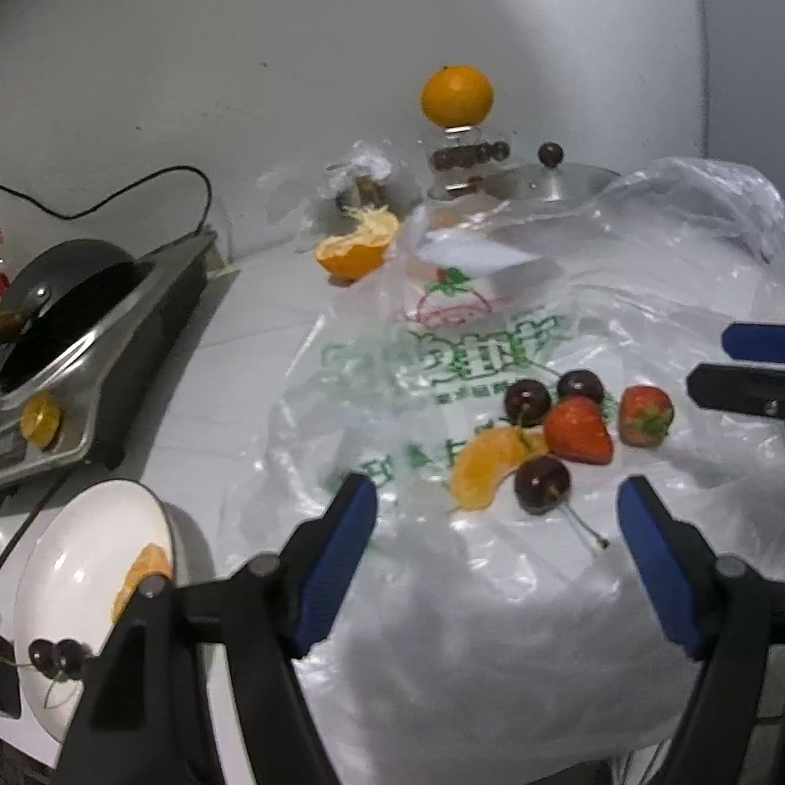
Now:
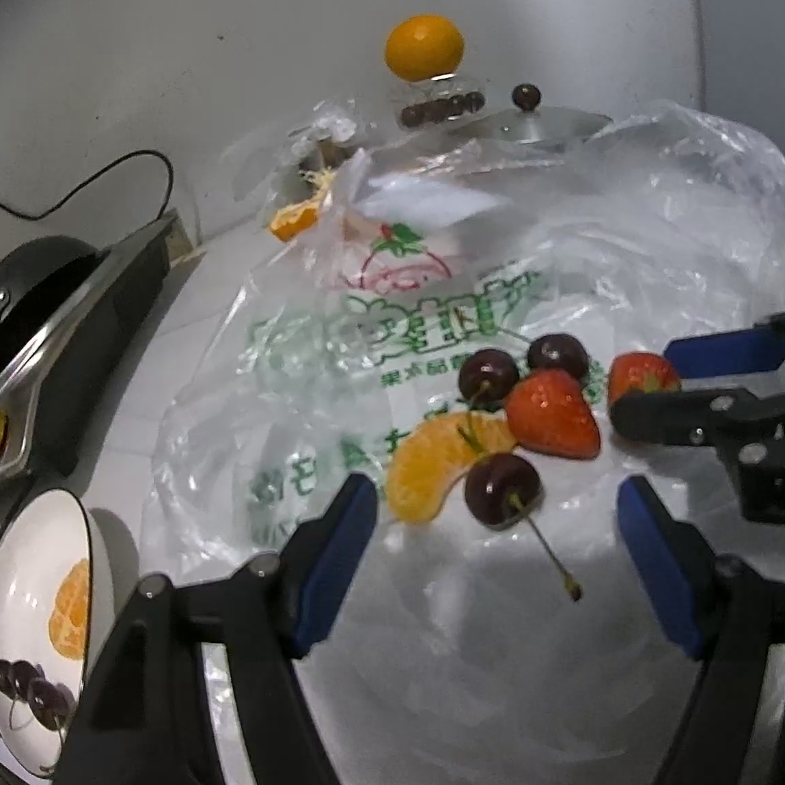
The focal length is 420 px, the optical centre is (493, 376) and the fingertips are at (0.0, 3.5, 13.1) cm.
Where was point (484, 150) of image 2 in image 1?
[517, 208]
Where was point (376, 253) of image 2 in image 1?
[429, 293]
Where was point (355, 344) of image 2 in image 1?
[413, 368]
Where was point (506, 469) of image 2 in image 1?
[546, 467]
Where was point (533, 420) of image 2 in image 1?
[566, 433]
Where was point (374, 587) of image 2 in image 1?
[442, 559]
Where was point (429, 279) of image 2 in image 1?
[473, 316]
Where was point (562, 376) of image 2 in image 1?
[587, 401]
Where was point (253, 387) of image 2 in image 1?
[334, 398]
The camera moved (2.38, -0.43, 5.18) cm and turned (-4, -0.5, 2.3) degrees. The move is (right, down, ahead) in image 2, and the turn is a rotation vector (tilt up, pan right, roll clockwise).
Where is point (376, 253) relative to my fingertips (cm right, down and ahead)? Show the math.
Match in image 1: (429, 293)
Lens distortion: too large to triangulate
Depth by eye ≈ 21.1 cm
Right of the camera ≈ -6.3 cm
Down from the camera ≈ -6.5 cm
Offset = (right, down, depth) - fingertips = (-6.3, -6.5, 21.1) - (0.0, 3.5, 13.1) = (-6.3, -10.0, 8.0) cm
If I closed now, would that point be between the fingertips? no
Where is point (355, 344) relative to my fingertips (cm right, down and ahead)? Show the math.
Match in image 1: (413, 368)
Lens distortion: small
With the camera's turn undone = (413, 368) rotated by (4, 0.5, -2.3) degrees = (416, 342)
Shift in x = 416 - 355 = 61 px
Pixels from centre = 416 - 493 = -77 px
Depth = (focal length · move right - pixels from centre · move ahead) / shift = (420 · 2.38 - (-77) · 5.18) / 61 = (999.6 - (-398.86)) / 61 = 1398.46 / 61 = 22.9 cm
Right of the camera ≈ -7.9 cm
Down from the camera ≈ -1.8 cm
Offset = (right, down, depth) - fingertips = (-7.9, -1.8, 22.9) - (0.0, 3.5, 13.1) = (-7.9, -5.3, 9.8) cm
If I closed now, would that point be between the fingertips? no
